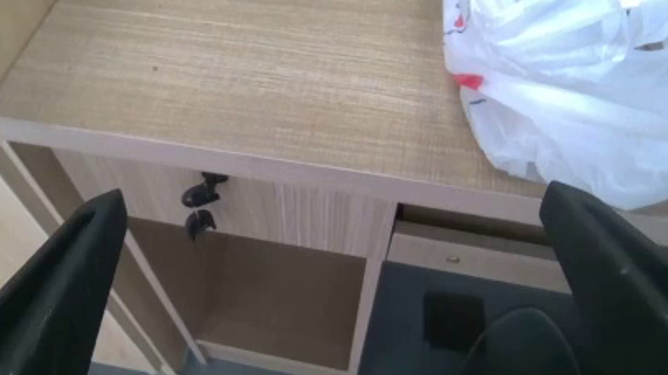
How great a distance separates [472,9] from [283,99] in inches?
5.29

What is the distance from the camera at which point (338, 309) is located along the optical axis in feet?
2.90

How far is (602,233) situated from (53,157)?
0.45 meters

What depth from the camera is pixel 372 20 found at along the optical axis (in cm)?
44.0

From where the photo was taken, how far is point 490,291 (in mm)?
1044

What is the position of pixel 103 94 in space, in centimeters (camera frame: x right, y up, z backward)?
(-16.7, 6.7, -38.0)

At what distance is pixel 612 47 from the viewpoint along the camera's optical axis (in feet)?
0.85

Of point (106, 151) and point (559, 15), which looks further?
point (106, 151)

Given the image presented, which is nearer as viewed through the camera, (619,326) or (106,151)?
(619,326)

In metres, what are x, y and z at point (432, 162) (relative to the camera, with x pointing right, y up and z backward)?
(0.062, 0.015, -0.360)

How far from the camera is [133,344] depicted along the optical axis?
724 mm

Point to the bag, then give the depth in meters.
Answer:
[612, 70], 0.264 meters

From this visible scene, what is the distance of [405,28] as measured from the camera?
43.6 centimetres

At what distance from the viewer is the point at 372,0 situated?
455 mm

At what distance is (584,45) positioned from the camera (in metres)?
0.26

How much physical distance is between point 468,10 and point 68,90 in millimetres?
278

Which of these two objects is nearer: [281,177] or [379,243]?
[281,177]

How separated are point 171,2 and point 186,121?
0.444 ft
